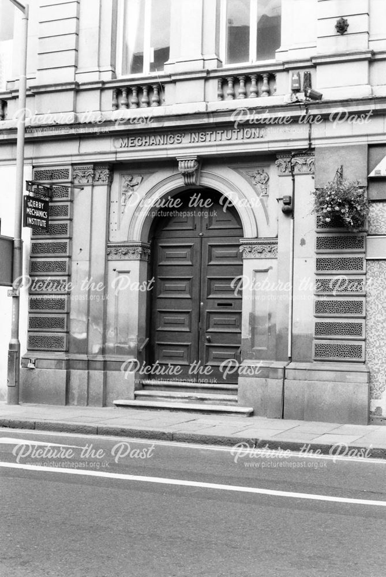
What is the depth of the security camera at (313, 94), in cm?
1330.5
